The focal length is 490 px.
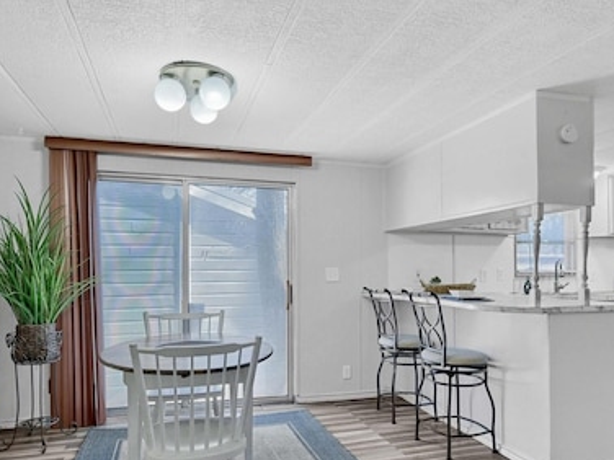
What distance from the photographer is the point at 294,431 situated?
3581 millimetres

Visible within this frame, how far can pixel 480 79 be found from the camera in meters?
2.83

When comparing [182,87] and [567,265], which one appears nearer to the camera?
[182,87]

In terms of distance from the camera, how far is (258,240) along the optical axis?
4554 mm

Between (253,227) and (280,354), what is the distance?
4.03 feet

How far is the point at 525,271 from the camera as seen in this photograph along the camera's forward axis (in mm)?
5240

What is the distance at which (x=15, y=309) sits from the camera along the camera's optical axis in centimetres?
331

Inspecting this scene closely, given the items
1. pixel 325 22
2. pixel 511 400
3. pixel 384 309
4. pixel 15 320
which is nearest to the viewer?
pixel 325 22

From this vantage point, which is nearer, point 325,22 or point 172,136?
point 325,22

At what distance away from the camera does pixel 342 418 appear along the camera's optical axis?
394 centimetres

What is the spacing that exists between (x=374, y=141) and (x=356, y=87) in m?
1.19

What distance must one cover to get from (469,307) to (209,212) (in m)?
2.40

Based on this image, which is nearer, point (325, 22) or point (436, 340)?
point (325, 22)

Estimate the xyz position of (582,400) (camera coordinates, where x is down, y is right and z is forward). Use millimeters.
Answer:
(1013, 1621, 2832)

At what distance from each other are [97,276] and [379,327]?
2.40 m

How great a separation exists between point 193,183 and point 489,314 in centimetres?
269

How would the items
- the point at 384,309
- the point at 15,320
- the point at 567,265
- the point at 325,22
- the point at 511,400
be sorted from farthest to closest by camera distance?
the point at 567,265
the point at 384,309
the point at 15,320
the point at 511,400
the point at 325,22

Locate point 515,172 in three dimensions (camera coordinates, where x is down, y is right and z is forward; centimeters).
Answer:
(-35, 130, 313)

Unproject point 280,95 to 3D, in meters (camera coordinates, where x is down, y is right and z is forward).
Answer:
(-0.82, -0.17, 3.08)

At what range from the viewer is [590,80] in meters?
2.84

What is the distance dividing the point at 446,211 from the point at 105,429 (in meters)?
3.16

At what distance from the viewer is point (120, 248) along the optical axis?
4160 millimetres

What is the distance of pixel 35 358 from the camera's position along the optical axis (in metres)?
3.19
